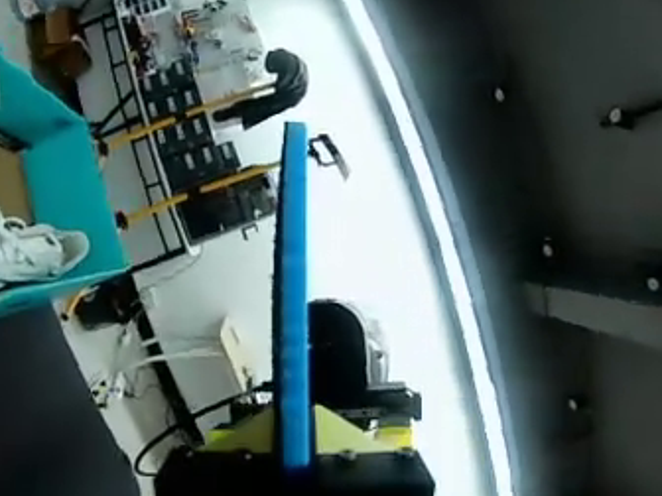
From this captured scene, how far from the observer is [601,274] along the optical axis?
8.817 feet

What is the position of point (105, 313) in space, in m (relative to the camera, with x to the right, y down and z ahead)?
(-1.276, 0.371, 2.090)

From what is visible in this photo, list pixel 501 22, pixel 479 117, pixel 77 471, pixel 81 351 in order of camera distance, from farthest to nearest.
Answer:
pixel 479 117 → pixel 501 22 → pixel 81 351 → pixel 77 471

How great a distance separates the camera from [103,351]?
87.41 inches

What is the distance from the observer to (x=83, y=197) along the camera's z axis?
0.61 meters

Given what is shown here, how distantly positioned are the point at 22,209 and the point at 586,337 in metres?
3.78

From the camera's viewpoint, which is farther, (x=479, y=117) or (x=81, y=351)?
(x=479, y=117)

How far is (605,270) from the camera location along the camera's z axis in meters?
2.66

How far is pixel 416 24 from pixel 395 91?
0.81 metres

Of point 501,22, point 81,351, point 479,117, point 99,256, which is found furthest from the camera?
point 479,117

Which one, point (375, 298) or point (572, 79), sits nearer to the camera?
point (572, 79)

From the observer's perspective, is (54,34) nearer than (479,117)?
Yes

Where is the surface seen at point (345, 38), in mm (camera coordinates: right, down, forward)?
(164, -1878, 3389)

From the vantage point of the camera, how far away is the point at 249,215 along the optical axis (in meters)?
2.74

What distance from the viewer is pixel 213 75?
3015 mm

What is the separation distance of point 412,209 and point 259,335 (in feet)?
5.41

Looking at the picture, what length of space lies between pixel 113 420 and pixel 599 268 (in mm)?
3495

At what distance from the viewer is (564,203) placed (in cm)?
288.8

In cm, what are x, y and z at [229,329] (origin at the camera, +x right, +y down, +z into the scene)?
(-74.0, 60.0, 294.5)

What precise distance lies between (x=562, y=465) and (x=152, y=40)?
18.316ft

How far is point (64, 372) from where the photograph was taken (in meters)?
0.54

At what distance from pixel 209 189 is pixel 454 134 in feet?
6.76

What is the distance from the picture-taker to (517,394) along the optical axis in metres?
3.43
